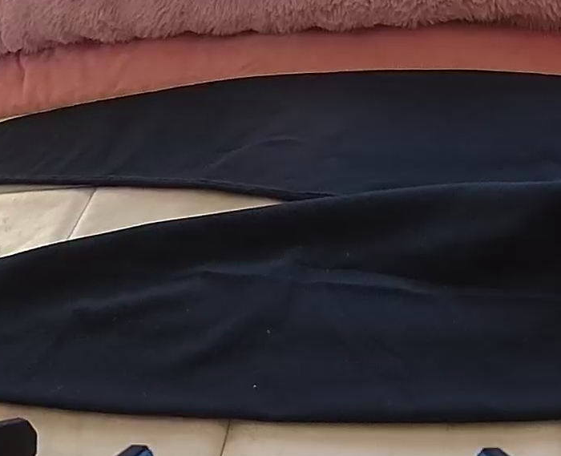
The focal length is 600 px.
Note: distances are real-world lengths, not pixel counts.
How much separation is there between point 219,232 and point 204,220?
0.02 metres

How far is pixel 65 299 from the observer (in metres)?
0.49

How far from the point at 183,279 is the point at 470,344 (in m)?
0.23

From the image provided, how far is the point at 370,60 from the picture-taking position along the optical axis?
629 millimetres

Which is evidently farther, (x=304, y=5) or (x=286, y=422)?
(x=304, y=5)

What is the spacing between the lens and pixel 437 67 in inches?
23.85

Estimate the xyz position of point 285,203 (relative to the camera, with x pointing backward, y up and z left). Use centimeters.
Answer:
(-48.1, 2.0, -0.4)

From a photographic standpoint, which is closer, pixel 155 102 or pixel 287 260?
pixel 287 260

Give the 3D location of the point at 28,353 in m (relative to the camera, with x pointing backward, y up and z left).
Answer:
(-0.466, -0.101, 0.218)

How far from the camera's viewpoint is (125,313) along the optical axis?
47.2cm

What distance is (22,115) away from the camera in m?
0.71

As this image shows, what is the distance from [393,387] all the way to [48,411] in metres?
0.28

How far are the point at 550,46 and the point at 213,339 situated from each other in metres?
0.47

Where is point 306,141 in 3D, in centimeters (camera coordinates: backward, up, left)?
(-55.4, 8.2, -2.4)

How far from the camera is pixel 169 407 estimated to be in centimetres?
41.7

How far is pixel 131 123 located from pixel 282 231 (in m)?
0.25

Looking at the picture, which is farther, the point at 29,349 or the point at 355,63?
the point at 355,63

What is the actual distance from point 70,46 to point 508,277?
1.926 feet

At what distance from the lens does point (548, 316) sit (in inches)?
15.52

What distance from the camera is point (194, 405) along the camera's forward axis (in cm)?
41.4

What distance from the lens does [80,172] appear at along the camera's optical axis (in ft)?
1.90
